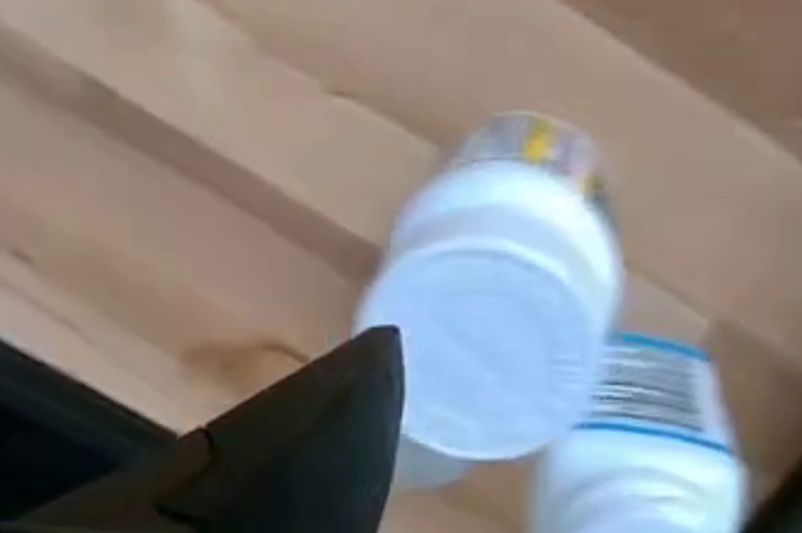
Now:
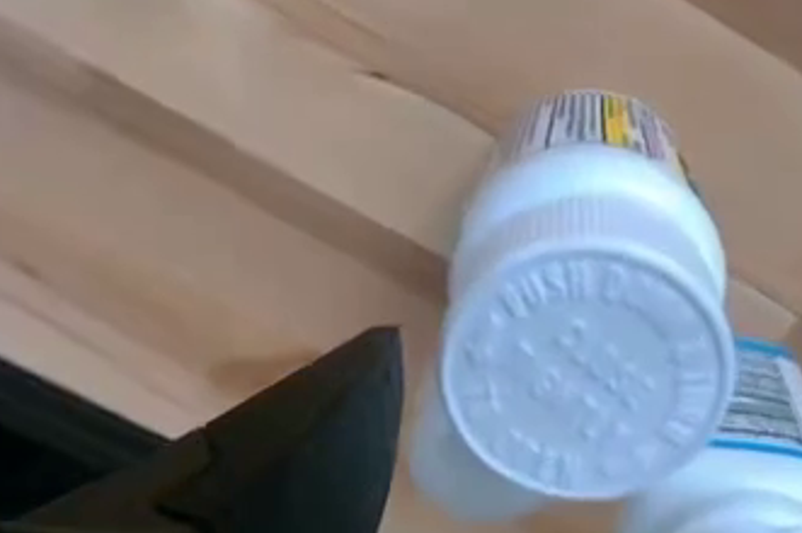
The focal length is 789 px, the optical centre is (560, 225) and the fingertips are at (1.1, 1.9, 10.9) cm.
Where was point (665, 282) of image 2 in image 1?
[544, 277]
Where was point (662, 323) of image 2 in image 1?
[541, 311]
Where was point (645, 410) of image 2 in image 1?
[527, 386]
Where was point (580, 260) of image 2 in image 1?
[478, 258]
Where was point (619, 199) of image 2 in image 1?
[518, 210]
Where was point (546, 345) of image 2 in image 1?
[448, 329]
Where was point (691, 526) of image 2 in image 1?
[587, 496]
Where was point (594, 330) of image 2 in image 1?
[487, 318]
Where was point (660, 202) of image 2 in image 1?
[556, 213]
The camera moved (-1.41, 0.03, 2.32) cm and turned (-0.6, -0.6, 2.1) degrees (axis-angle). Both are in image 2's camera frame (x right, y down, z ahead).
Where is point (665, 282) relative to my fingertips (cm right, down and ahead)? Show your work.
Match in image 1: (544, 277)
Lens distortion: small
Corrected for the turn = (544, 277) rotated by (0.6, 0.6, -2.1) degrees = (554, 269)
Shift in x = 554 - 665 = -111 px
Pixels from centre = 554 - 560 = -6 px
Depth = (focal length · move right - pixels from centre · move ahead) / shift = (789 · (-1.41) - (-6) · 2.32) / (-111) = (-1112.49 - (-13.92)) / (-111) = -1098.57 / (-111) = 9.9 cm
Right of the camera = (x - centre x) · depth / focal length = (665 - 560) · 9.9 / 789 = 1.3 cm
Down from the camera = (y - centre y) · depth / focal length = (282 - 225) · 9.9 / 789 = 0.7 cm
From the fingertips = (right, down, depth) - fingertips = (1.3, 0.7, 9.9) - (1.1, 1.9, 10.9) = (0.2, -1.2, -1.0) cm
Is that point where the fingertips would close? maybe
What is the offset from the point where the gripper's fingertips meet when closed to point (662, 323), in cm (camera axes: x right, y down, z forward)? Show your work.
Match in image 1: (541, 311)
Lens distortion: small
Corrected for the turn = (541, 311) rotated by (0.6, 0.6, -2.1) degrees = (552, 303)
Shift in x = 552 - 662 = -110 px
Pixels from centre = 552 - 560 = -8 px
Depth = (focal length · move right - pixels from centre · move ahead) / shift = (789 · (-1.41) - (-8) · 2.32) / (-110) = (-1112.49 - (-18.56)) / (-110) = -1093.93 / (-110) = 9.9 cm
Right of the camera = (x - centre x) · depth / focal length = (662 - 560) · 9.9 / 789 = 1.3 cm
Down from the camera = (y - centre y) · depth / focal length = (323 - 225) · 9.9 / 789 = 1.2 cm
From the fingertips = (right, down, depth) - fingertips = (1.3, 1.2, 9.9) - (1.1, 1.9, 10.9) = (0.2, -0.7, -1.0) cm
Is that point where the fingertips would close? yes
